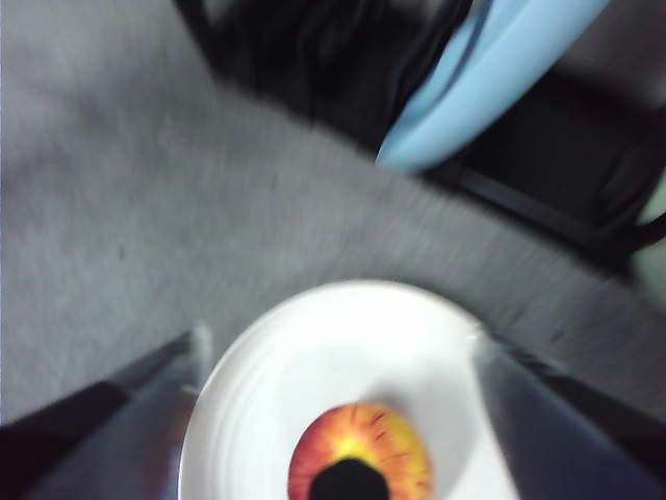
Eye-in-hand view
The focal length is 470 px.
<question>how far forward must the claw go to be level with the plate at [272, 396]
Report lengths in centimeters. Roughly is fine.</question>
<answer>12 centimeters</answer>
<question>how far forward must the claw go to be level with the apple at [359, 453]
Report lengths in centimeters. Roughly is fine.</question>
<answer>5 centimeters</answer>
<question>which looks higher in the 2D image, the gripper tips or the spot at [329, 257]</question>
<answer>the spot at [329, 257]</answer>
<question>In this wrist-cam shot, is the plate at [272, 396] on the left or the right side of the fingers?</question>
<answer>left</answer>
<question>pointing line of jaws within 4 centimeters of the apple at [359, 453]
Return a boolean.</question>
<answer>false</answer>
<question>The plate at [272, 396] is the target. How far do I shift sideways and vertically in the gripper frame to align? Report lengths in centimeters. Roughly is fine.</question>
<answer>4 centimeters left, then 11 centimeters down</answer>
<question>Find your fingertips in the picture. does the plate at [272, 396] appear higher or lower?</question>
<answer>lower</answer>
